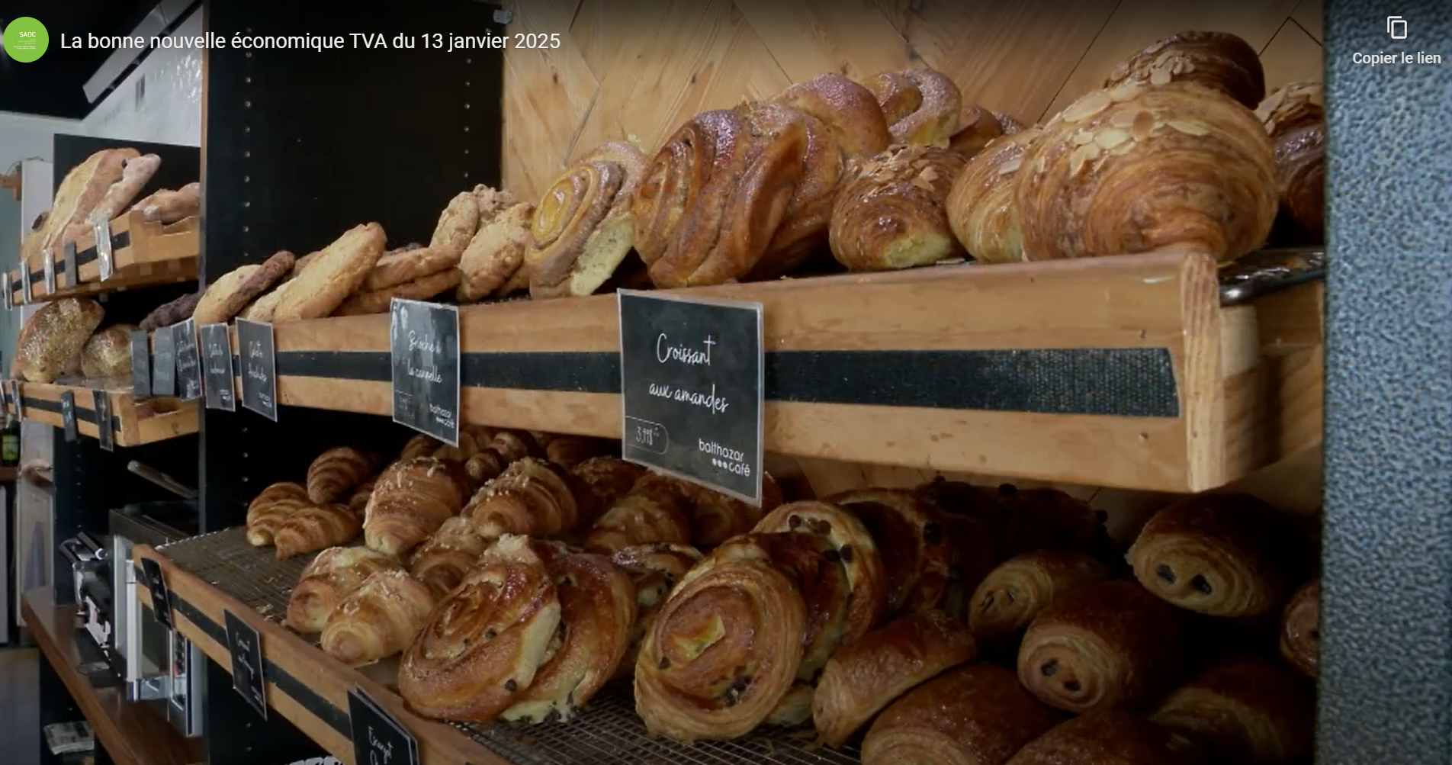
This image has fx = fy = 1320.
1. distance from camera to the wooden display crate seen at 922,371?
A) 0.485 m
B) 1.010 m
B
